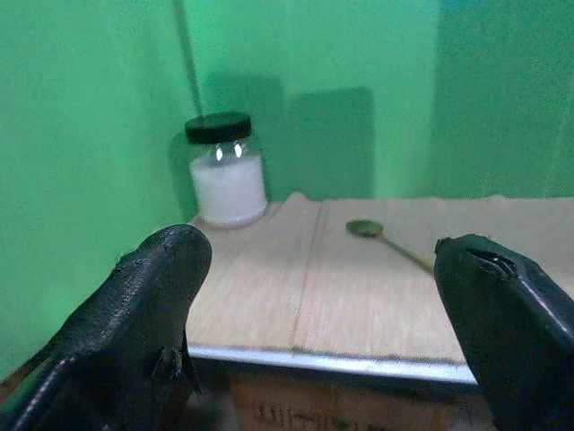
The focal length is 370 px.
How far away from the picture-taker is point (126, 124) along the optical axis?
0.45 m

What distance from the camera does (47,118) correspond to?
1.162 ft

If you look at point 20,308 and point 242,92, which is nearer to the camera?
point 20,308

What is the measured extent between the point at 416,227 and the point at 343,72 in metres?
0.24

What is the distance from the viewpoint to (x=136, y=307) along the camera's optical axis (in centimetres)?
6.5

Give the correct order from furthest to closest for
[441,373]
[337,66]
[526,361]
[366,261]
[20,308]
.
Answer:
[337,66] > [366,261] > [20,308] > [441,373] > [526,361]

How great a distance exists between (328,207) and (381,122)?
15.0 centimetres

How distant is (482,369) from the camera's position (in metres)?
0.08

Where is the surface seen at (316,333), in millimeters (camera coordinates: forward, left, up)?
(340, -26, -109)

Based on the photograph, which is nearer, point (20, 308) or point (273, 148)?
point (20, 308)

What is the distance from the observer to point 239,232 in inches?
21.02

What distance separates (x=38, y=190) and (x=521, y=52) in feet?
1.89

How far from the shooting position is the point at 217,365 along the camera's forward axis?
329 mm

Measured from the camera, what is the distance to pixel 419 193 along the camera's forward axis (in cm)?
56.9

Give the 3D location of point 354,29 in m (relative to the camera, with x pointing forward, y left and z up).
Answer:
(0.487, -0.089, 0.251)

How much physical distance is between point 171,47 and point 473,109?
0.43 meters

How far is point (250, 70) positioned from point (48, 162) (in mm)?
303

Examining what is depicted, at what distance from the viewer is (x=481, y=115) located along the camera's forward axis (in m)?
0.50

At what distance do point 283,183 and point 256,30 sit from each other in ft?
0.76

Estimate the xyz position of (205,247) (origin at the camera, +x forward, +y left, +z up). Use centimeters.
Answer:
(10.1, 2.3, -0.9)

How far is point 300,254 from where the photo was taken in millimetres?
466

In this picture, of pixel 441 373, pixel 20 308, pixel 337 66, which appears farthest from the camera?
pixel 337 66
